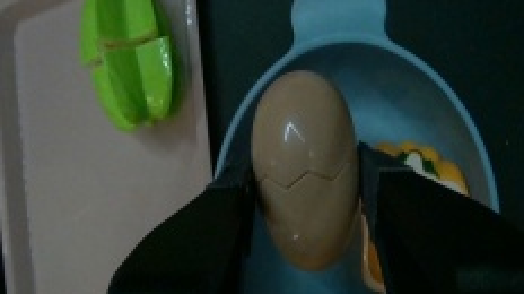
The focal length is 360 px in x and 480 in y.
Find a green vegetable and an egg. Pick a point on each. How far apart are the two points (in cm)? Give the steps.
Green vegetable: pixel (134, 37), depth: about 18.2 cm
Egg: pixel (301, 173), depth: about 11.5 cm
Difference in the image plane: about 9.6 cm
Depth difference = 18.2 - 11.5 = 6.7 cm
Distance = sqrt(difference in the image plane^2 + depth difference^2) = sqrt(9.6^2 + 6.7^2) = 11.7 cm
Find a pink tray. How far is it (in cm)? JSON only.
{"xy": [91, 177], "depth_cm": 22.6}
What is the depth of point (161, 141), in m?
0.216
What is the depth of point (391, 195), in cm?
10.5
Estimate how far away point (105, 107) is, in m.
0.189
